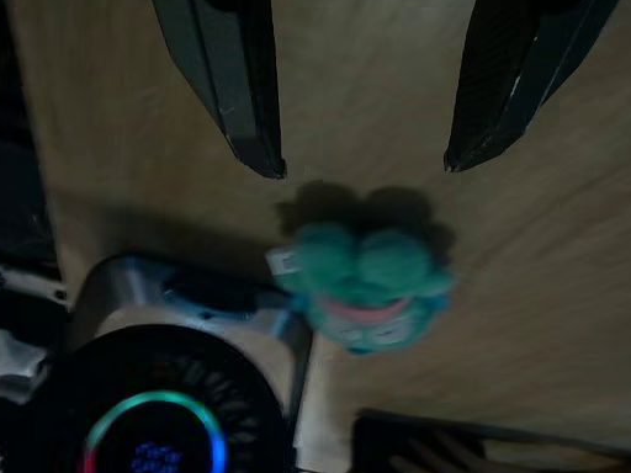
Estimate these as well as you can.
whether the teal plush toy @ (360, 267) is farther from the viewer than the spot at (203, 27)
Yep.
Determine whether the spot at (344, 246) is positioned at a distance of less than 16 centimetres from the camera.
Nope.
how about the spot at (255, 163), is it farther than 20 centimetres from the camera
Nope.
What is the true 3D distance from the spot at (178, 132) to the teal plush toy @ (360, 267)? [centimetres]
10.5 centimetres.
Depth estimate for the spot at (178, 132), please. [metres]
0.219 metres.
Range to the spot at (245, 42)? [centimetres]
7.0 centimetres.
